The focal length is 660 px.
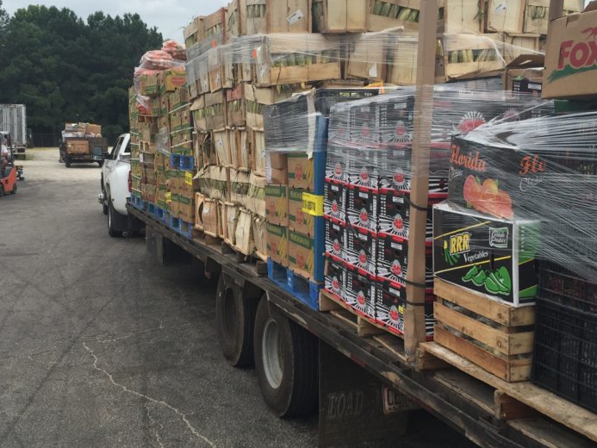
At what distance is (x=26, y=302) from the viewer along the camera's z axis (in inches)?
328

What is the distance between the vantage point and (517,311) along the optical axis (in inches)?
101

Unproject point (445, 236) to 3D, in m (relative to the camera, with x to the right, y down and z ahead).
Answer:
(0.64, 0.05, 2.95)

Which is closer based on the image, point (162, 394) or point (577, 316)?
point (577, 316)

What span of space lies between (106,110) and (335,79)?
2588 inches

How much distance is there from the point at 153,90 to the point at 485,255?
21.9ft

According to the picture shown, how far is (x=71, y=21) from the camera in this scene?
6957 cm

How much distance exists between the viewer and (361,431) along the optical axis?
4.37m

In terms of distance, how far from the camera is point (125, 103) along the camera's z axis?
69.3m

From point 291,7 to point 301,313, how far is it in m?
2.38

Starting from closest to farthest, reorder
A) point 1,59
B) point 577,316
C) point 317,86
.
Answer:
point 577,316, point 317,86, point 1,59

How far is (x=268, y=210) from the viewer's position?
192 inches

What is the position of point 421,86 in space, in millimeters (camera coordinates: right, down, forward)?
(559, -626, 3057)

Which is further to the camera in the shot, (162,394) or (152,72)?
(152,72)

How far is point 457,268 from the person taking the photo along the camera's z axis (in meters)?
2.89

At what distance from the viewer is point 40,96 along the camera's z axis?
63.6 metres

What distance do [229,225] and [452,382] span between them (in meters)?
3.38

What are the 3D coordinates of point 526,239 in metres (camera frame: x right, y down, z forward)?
(0.85, 0.06, 2.54)

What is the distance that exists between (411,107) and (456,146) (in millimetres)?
315

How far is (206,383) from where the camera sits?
18.5ft

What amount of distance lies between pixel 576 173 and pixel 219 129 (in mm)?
4085

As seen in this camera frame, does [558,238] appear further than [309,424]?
No

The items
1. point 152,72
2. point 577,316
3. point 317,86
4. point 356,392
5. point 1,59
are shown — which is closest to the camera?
point 577,316
